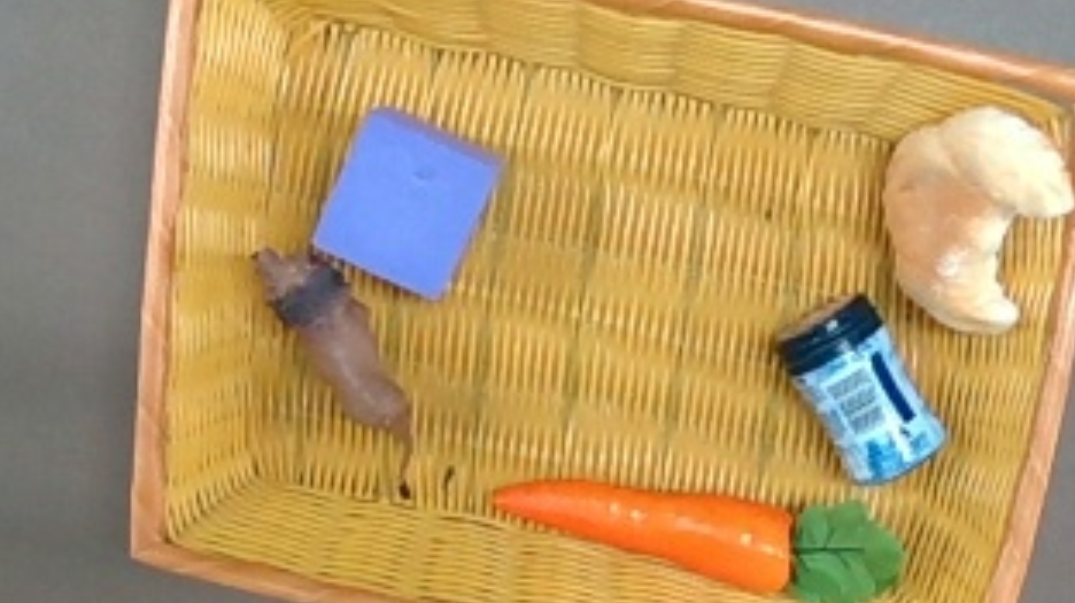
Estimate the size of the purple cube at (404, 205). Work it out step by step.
Actual span: about 6.5 cm
Edge pixels: (374, 274), (437, 133)
Apparent span = sqrt((437 - 374)^2 + (274 - 133)^2) = 154 px
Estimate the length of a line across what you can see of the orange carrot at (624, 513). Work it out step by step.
Actual span: about 13.3 cm
Edge pixels: (514, 486), (791, 555)
Apparent span = sqrt((791 - 514)^2 + (555 - 486)^2) = 285 px
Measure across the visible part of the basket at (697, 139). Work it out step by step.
Actual span: about 39.3 cm
Edge pixels: (148, 231), (1062, 404)
Apparent span = sqrt((1062 - 148)^2 + (404 - 231)^2) = 930 px
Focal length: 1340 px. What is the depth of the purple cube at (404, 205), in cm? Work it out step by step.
Depth = focal length * actual span / apparent span = 1340 * 6.5 / 154 = 56.6 cm
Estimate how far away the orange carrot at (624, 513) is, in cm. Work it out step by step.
Depth = focal length * actual span / apparent span = 1340 * 13.3 / 285 = 62.5 cm
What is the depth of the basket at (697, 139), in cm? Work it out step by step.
Depth = focal length * actual span / apparent span = 1340 * 39.3 / 930 = 56.6 cm
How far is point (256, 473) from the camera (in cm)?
63.7
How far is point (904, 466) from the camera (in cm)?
59.1
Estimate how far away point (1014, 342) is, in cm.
58.5
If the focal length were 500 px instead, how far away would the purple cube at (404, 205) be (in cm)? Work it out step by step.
Depth = focal length * actual span / apparent span = 500 * 6.5 / 154 = 21.1 cm
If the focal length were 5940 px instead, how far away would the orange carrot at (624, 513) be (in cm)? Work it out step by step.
Depth = focal length * actual span / apparent span = 5940 * 13.3 / 285 = 277.2 cm
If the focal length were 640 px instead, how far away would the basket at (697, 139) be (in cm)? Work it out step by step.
Depth = focal length * actual span / apparent span = 640 * 39.3 / 930 = 27.0 cm
